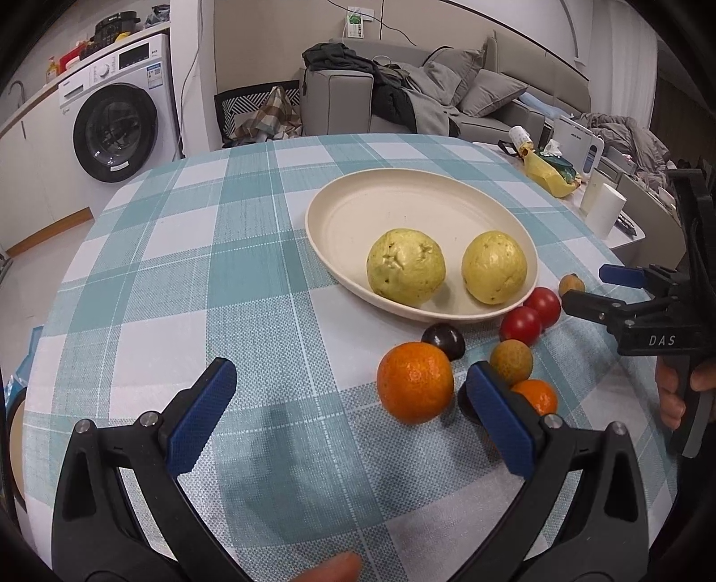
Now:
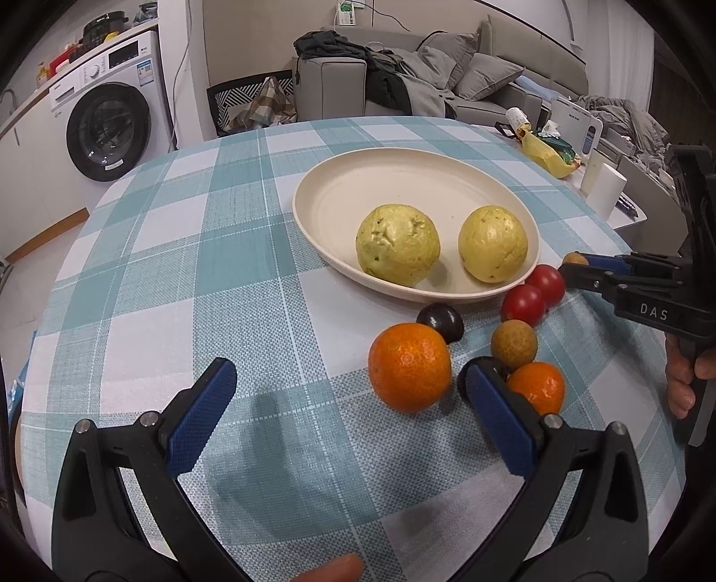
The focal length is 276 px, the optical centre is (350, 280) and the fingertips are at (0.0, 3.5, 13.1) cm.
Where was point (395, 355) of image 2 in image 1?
[404, 371]
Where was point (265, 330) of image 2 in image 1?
[277, 344]
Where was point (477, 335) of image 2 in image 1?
[477, 353]
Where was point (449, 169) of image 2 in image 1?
[455, 191]
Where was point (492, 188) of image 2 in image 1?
[494, 211]
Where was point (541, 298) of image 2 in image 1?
[537, 319]
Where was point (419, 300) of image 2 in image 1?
[425, 320]
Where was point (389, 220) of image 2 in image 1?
[399, 245]
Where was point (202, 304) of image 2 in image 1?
[214, 316]
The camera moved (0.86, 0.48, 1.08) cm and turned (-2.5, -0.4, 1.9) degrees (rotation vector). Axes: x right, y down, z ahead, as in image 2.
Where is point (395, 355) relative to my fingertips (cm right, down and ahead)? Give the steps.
Same point in image 1: (404, 371)
Lens distortion: too large to triangulate
Depth by eye ≈ 12.3 cm
Right of the camera = (x - centre x) × depth / focal length = (395 - 350) × 12.3 / 276 = 2.0 cm
Down from the camera = (y - centre y) × depth / focal length = (355 - 280) × 12.3 / 276 = 3.3 cm
Offset = (right, down, depth) - fingertips = (2.0, 3.3, 12.3) - (0.0, 3.5, 13.1) = (2.0, -0.2, -0.8) cm
Would the fingertips close on that exact spot? maybe
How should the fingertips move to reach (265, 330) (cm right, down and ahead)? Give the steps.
Same point in image 1: (277, 344)
Lens distortion: small
With the camera's turn undone = (277, 344) rotated by (2.5, 0.4, -1.9) degrees = (282, 334)
Shift in x = 282 - 265 = 17 px
Pixels from centre = 282 - 350 = -68 px
Depth = (focal length × move right - pixels from centre × move ahead) / shift = (276 × 0.86 - (-68) × 1.08) / 17 = (237.36 - (-73.44)) / 17 = 310.8 / 17 = 18.3 cm
Right of the camera ≈ -5.9 cm
Down from the camera ≈ 3.4 cm
Offset = (right, down, depth) - fingertips = (-5.9, 3.4, 18.3) - (0.0, 3.5, 13.1) = (-5.9, -0.1, 5.2) cm
Would the fingertips close on that exact spot? no
